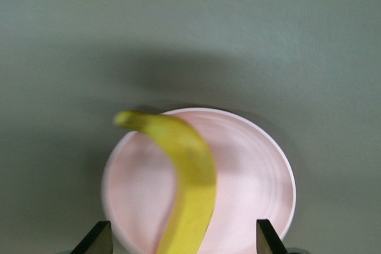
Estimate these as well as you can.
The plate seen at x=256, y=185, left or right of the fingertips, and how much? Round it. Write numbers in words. right seven centimetres
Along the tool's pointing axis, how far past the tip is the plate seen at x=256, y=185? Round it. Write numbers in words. ten centimetres
